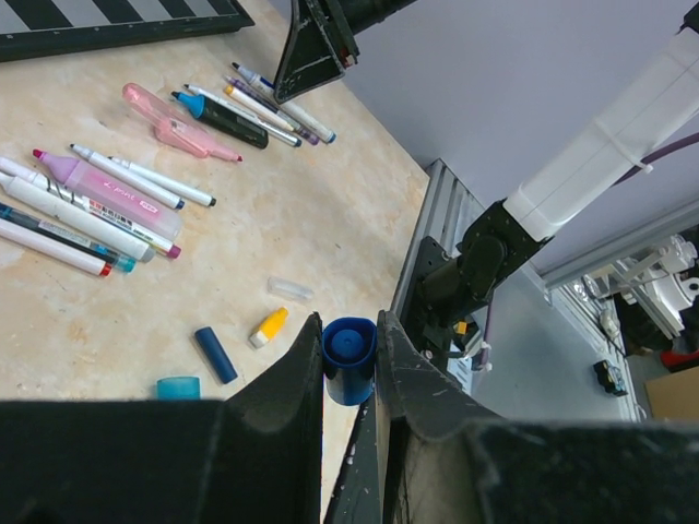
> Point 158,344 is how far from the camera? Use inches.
It's 12.2 inches away.
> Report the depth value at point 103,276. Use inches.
12.0 inches.
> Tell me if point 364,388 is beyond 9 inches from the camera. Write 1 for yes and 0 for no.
0
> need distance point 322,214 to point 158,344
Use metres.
Around 0.234 metres.
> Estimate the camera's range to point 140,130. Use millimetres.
Looks like 381 millimetres.
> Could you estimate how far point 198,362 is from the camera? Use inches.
Close to 12.7 inches.
